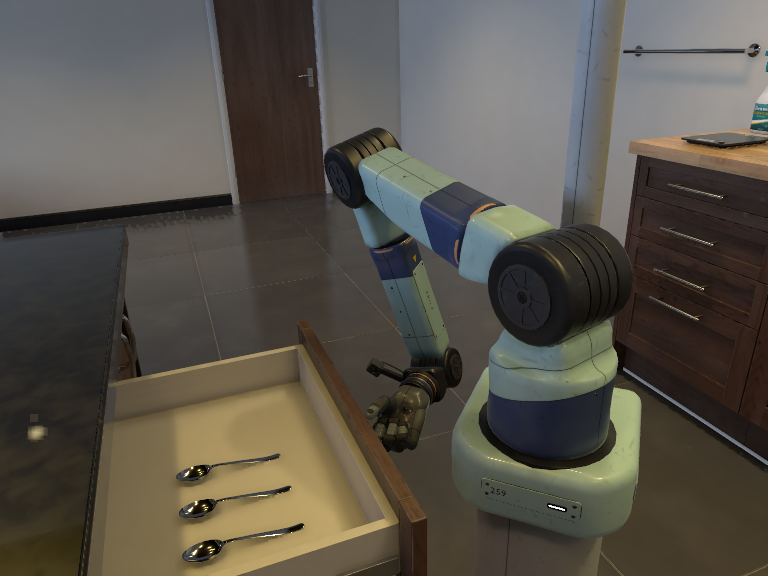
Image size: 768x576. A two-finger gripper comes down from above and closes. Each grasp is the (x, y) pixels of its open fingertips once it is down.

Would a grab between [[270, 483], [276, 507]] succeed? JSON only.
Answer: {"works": false, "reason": "slips"}

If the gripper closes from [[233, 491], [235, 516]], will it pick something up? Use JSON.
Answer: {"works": true}

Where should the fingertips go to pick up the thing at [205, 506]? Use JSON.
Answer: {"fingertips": [[221, 496], [238, 514]]}

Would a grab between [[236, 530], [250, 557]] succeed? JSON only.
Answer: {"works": true}

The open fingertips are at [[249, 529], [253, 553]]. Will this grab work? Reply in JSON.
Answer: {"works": true}

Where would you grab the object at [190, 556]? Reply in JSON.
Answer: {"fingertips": [[236, 530], [237, 562]]}

